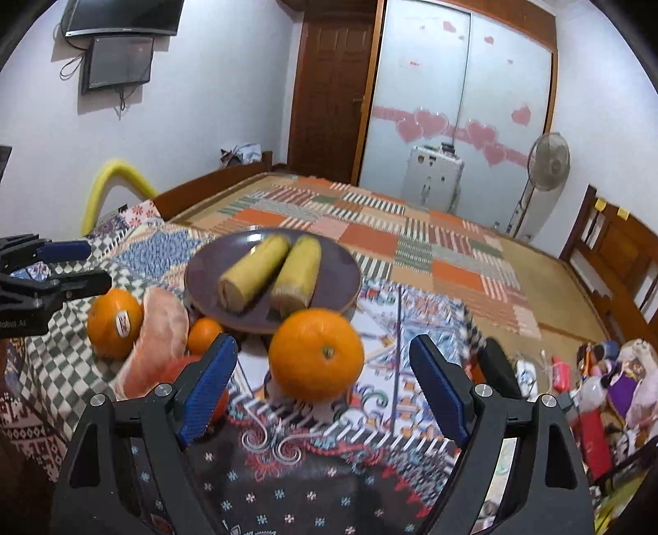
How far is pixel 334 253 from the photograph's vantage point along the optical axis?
31.7 cm

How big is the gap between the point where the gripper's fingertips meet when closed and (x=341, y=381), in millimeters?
41

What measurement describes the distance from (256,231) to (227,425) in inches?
10.08

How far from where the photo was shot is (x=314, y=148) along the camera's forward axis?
101.23 inches

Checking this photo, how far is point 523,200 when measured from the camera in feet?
4.452

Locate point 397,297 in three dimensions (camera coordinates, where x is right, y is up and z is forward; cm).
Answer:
(9.0, -2.9, 29.4)

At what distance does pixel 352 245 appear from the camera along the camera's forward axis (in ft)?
2.547

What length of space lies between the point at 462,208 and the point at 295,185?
144.9 centimetres

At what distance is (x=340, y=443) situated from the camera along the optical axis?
15.0cm

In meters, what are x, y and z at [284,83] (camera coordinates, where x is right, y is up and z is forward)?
(-0.403, 2.062, 2.191)

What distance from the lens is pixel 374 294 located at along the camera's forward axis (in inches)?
11.51

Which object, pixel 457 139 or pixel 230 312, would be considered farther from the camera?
pixel 457 139

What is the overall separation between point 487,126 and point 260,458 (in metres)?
2.231

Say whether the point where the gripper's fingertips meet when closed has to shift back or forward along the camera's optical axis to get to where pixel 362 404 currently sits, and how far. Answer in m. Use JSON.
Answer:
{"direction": "forward", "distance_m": 0.050}

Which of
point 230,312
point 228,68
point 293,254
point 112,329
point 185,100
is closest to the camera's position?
point 112,329

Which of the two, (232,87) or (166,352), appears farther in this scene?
(232,87)

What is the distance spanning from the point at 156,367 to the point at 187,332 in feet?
0.151

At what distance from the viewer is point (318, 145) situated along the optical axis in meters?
2.531

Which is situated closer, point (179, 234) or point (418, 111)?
point (179, 234)

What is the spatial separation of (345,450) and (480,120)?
2183mm

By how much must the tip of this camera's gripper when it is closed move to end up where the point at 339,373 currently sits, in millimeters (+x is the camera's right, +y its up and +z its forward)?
(10, -26, 21)

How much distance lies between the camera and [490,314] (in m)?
0.573

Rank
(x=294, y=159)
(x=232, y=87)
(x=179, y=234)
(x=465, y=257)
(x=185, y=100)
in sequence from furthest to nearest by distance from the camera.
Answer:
(x=294, y=159) > (x=232, y=87) > (x=185, y=100) > (x=465, y=257) > (x=179, y=234)

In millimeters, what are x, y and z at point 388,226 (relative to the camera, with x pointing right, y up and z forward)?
(251, 175, 926)

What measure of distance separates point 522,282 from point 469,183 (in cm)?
131.8

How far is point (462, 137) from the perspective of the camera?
1.553 m

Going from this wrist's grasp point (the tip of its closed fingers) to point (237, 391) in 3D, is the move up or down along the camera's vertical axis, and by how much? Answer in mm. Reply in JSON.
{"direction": "down", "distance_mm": 54}
